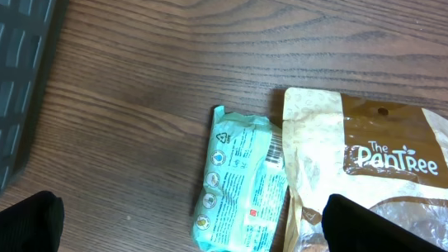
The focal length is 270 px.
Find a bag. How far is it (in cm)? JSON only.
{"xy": [386, 170], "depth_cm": 18.9}
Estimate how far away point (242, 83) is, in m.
0.244
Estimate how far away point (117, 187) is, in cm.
26.1
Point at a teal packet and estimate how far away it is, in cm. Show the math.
Pixel: (242, 181)
Opposite edges: (204, 177), (285, 193)
Span in pixels = √((285 - 204)² + (193 - 177)²) = 83 px
Actual span ≈ 7.1 cm
Depth = focal length × actual span / span in pixels = 270 × 7.1 / 83 = 23.1 cm
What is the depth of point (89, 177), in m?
0.262
